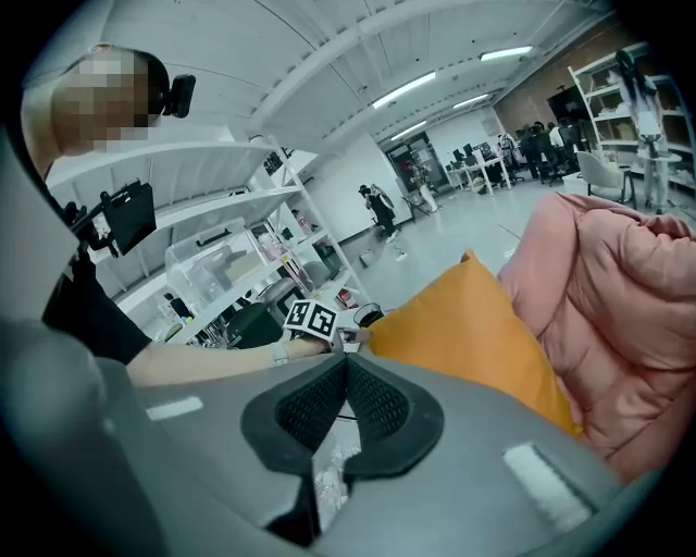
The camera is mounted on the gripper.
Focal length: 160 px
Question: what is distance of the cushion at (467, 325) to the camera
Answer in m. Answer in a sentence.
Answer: The distance from the camera to the cushion at (467, 325) comes out to 0.3 m.

